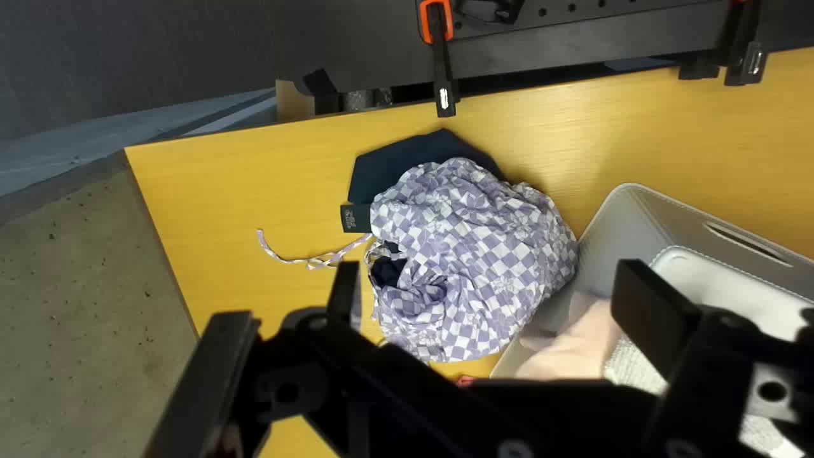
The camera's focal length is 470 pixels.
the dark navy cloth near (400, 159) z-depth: 602 millimeters
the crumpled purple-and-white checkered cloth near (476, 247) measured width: 238 millimeters
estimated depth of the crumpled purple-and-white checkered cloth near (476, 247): 538 millimeters
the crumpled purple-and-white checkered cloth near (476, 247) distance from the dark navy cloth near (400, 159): 156 millimeters
